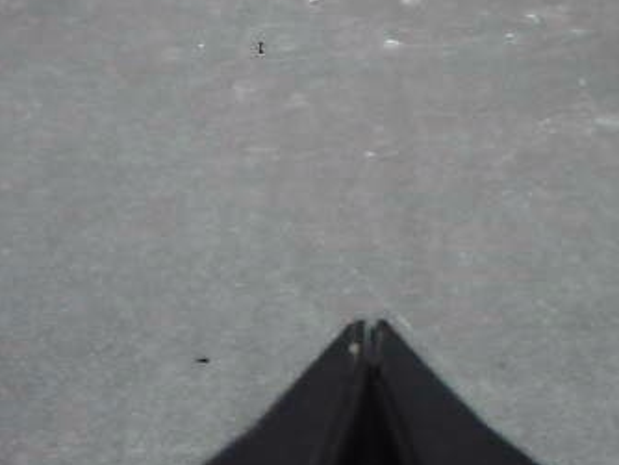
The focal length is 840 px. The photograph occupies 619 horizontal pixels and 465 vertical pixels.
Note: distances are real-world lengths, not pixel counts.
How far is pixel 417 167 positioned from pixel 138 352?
154mm

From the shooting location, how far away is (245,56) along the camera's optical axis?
0.459 metres

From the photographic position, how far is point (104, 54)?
0.457 m

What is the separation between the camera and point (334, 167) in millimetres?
373

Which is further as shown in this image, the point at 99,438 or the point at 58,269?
the point at 58,269

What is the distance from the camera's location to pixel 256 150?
0.384 m

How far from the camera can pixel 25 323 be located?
0.965 ft

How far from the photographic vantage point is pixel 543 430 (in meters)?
0.258

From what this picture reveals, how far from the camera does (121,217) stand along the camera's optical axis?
34.2cm

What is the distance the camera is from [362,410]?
4.56 inches

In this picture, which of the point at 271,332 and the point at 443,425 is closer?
the point at 443,425

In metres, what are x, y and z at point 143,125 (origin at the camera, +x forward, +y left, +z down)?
(0.400, 0.078, -0.051)

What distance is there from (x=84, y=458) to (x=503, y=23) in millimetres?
367

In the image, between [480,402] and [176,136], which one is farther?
[176,136]

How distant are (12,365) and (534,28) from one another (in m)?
0.358

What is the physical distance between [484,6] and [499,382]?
1.055ft

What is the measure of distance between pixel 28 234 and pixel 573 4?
1.215 ft

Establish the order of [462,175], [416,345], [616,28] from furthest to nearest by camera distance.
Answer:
[616,28] > [462,175] > [416,345]

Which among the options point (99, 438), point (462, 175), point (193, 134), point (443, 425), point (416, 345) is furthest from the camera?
point (193, 134)

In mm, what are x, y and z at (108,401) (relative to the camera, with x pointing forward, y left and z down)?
(268, 61, 51)

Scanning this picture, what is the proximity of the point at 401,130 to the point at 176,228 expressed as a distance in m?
0.125

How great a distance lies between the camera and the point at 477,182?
365 millimetres

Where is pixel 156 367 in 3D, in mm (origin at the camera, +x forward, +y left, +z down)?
(278, 49, 43)
